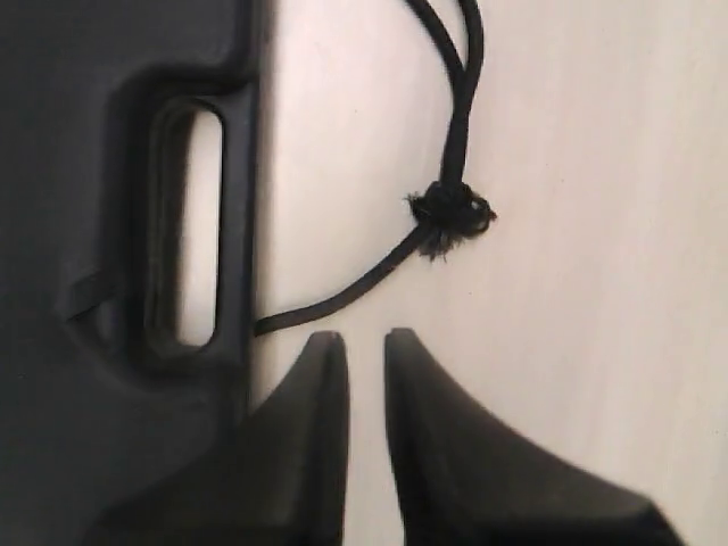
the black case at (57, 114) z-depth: 185 millimeters
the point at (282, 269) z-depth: 243 millimeters
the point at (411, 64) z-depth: 243 millimeters
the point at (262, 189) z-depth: 239 millimeters
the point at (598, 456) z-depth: 256 millimeters
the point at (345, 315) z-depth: 248 millimeters
